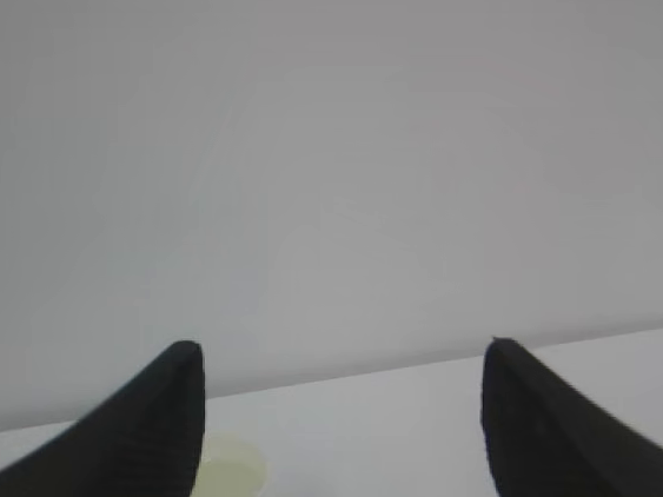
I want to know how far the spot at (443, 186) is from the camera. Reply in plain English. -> Seen from the camera, the spot at (443, 186) lies at a depth of 0.55m.
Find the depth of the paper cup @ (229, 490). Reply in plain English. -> Measured from the camera, the paper cup @ (229, 490) is 0.38m away.
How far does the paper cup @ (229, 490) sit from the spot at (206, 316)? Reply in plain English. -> In the real scene, the spot at (206, 316) and the paper cup @ (229, 490) are separated by 0.21m, point to point.
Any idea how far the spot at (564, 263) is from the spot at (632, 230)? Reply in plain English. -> The distance separating the spot at (564, 263) and the spot at (632, 230) is roughly 0.08m.
